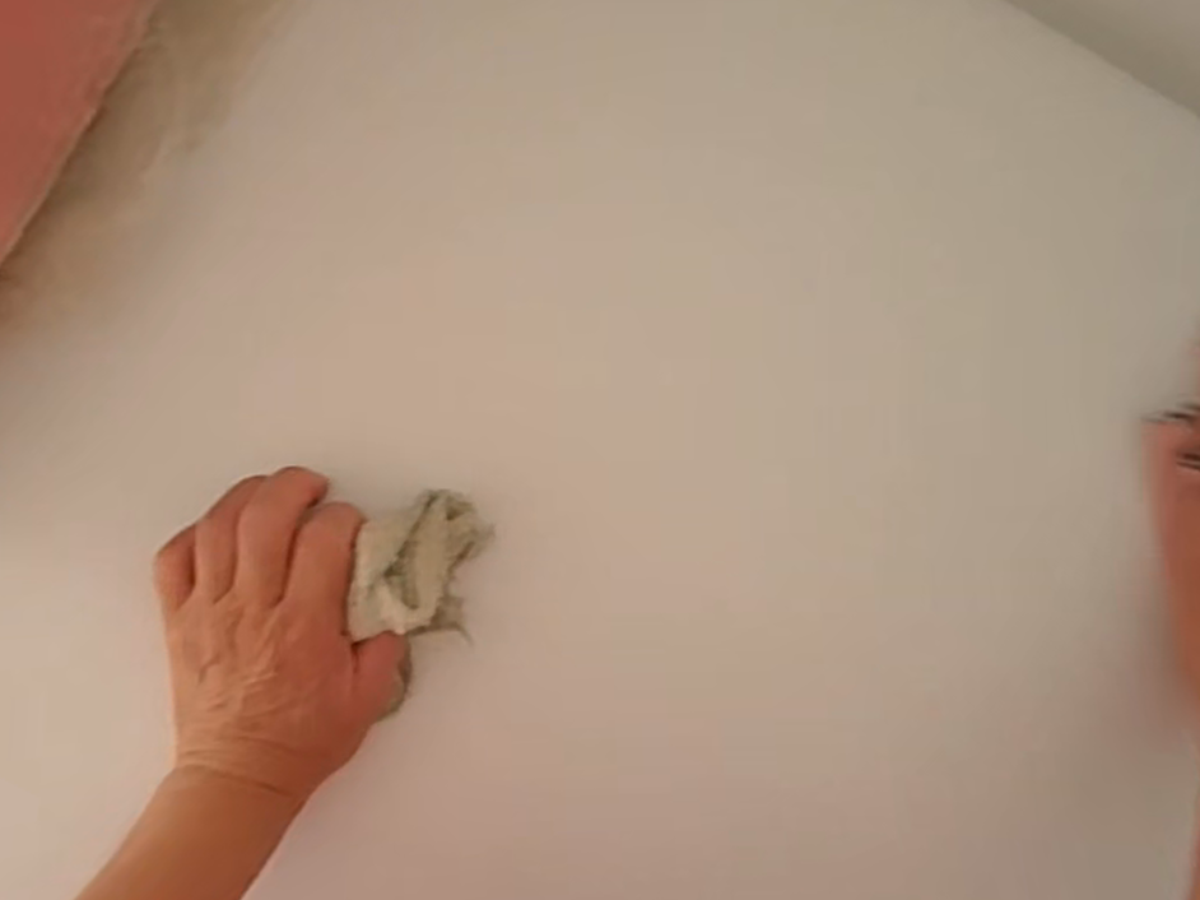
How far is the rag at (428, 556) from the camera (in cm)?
41.2
